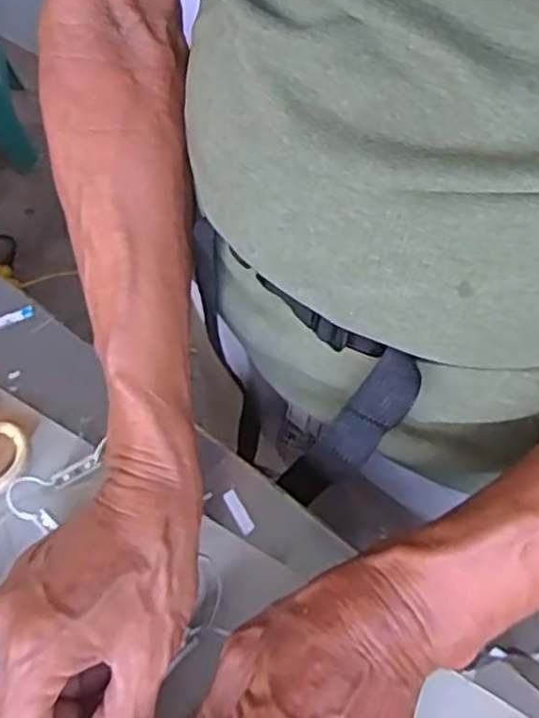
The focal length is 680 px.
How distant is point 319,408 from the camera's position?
0.395 metres

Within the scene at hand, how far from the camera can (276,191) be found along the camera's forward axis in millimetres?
277

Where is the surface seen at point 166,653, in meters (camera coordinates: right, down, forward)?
(-0.042, 0.114, 0.335)

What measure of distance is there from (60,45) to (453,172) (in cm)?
21.8

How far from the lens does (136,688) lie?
0.335 metres

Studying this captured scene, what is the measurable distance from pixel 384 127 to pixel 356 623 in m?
0.204

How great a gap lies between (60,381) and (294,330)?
0.645 feet

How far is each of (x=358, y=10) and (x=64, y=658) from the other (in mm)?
274

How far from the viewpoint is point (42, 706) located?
319 millimetres

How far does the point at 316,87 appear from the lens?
248 millimetres

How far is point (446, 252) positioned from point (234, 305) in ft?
0.474

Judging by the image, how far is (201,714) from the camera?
34.8 cm

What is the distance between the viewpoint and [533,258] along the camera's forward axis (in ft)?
0.824

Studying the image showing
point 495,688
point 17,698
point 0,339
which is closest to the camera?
point 17,698

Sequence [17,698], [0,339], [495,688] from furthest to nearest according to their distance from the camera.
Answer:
[0,339], [495,688], [17,698]

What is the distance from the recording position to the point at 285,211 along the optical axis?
280 millimetres

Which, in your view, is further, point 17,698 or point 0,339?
point 0,339

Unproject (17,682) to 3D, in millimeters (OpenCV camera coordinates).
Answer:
(-95, 114, 311)

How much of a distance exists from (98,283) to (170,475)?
97mm

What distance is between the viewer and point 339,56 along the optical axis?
0.786ft

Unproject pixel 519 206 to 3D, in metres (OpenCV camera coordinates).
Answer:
(0.089, -0.055, 0.234)

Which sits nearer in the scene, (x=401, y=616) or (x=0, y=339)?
(x=401, y=616)

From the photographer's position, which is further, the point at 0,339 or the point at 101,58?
the point at 0,339
